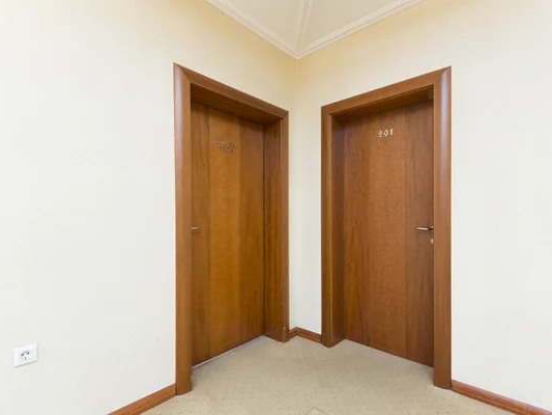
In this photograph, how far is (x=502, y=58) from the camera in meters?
1.70

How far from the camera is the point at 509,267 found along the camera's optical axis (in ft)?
5.51

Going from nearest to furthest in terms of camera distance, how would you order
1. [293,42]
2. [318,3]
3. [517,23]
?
[517,23] → [318,3] → [293,42]

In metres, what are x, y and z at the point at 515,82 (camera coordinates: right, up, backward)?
(1.41, 0.73, -1.66)

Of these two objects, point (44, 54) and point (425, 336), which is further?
point (425, 336)

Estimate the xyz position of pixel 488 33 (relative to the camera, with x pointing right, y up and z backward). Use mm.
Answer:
(1313, 1073, -1752)

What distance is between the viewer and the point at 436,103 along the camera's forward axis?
1.94m

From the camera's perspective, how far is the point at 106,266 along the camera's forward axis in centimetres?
161

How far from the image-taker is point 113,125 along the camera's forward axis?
1.64 m

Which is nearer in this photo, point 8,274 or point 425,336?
point 8,274

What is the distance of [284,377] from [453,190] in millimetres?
1749

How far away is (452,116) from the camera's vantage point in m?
1.89

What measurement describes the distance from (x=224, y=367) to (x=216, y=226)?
1.09 m

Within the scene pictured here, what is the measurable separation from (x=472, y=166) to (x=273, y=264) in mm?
1771

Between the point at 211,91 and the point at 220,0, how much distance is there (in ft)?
2.14

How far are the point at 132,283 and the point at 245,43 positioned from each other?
6.53 ft

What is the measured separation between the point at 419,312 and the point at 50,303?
2401 mm

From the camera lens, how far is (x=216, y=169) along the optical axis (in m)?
2.42

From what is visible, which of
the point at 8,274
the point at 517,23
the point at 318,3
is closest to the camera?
the point at 8,274

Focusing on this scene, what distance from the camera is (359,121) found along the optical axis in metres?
2.60

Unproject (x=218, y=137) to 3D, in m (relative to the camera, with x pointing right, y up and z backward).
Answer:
(-0.49, 0.59, -2.43)

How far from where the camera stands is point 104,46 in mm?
1600

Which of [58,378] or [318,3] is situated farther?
[318,3]
